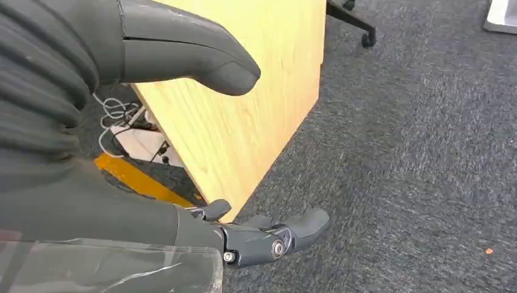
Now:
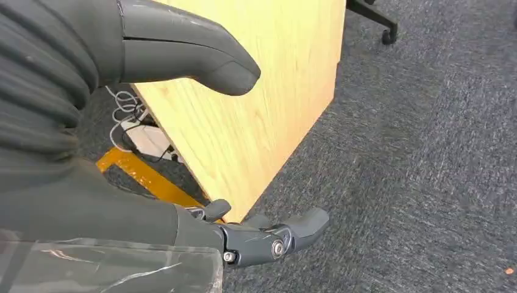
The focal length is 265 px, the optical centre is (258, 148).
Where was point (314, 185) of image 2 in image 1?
[303, 181]
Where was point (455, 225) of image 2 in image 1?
[437, 212]
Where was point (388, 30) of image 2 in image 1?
[367, 34]
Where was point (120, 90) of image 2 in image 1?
[108, 97]
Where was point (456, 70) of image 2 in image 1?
[431, 69]
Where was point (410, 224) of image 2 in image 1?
[396, 213]
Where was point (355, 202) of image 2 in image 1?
[343, 196]
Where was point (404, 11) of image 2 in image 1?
[381, 17]
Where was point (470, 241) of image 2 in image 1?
[452, 225]
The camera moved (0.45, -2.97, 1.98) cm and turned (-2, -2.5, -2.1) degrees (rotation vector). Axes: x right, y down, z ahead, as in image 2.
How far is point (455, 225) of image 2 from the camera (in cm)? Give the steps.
In image 1: (437, 212)
Lens distortion: small
With the camera's turn undone = (437, 212) rotated by (2, 2.5, 2.1) degrees = (450, 211)
Parallax in y = 211 − 225 = -14 px
Pixels from centre = 211 − 148 = 63 px
Depth = (focal length × move down − pixels from centre × move ahead) / parallax = (265 × (-2.97) − 63 × 1.98) / (-14) = (-787.05 − 124.74) / (-14) = -911.79 / (-14) = 65.1 cm
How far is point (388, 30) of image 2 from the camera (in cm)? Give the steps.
In image 1: (367, 34)
Lens distortion: small
With the camera's turn undone = (367, 34) rotated by (2, 2.5, 2.1) degrees = (387, 25)
Parallax in y = 25 − 30 = -5 px, too small to triangulate
Estimated depth ≈ 106.1 cm
